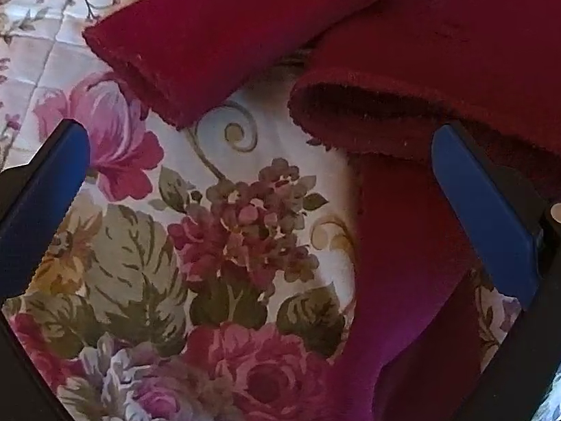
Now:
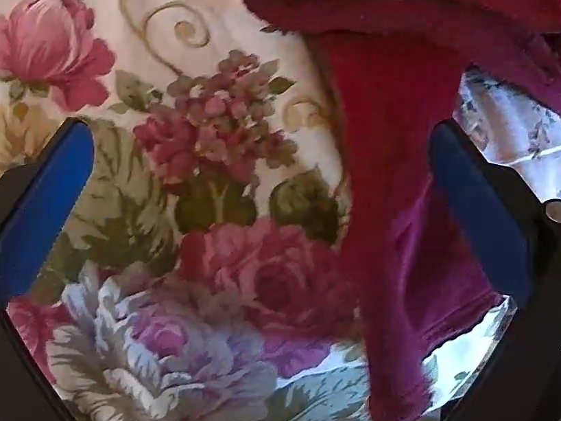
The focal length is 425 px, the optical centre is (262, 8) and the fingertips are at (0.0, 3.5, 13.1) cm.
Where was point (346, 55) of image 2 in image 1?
[381, 179]
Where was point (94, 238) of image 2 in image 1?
[115, 316]
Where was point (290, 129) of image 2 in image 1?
[315, 246]
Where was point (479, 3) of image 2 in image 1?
[522, 137]
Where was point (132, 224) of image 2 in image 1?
[150, 309]
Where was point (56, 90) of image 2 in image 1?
[103, 178]
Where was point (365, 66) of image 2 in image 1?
[397, 192]
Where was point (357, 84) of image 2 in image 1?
[386, 209]
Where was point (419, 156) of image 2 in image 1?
[428, 286]
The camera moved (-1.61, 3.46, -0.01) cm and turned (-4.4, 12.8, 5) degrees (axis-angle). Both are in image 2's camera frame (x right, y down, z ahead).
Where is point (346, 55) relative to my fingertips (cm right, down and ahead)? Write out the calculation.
Match in image 1: (381, 179)
Lens distortion: too large to triangulate
Estimated depth ~ 16.3 cm
Right of the camera = (x - centre x) * depth / focal length = (346 - 262) * 16.3 / 425 = 3.2 cm
Down from the camera = (y - centre y) * depth / focal length = (55 - 8) * 16.3 / 425 = 1.8 cm
Offset = (right, down, depth) - fingertips = (3.2, 1.8, 16.3) - (0.0, 3.5, 13.1) = (3.2, -1.7, 3.2) cm
Between the fingers? no
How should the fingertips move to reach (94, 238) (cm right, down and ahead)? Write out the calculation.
Match in image 1: (115, 316)
Lens distortion: too large to triangulate
Estimated depth ~ 11.1 cm
Right of the camera ~ -5.3 cm
Down from the camera ~ 7.2 cm
Offset = (right, down, depth) - fingertips = (-5.3, 7.2, 11.1) - (0.0, 3.5, 13.1) = (-5.3, 3.7, -2.0) cm
Between the fingers? no
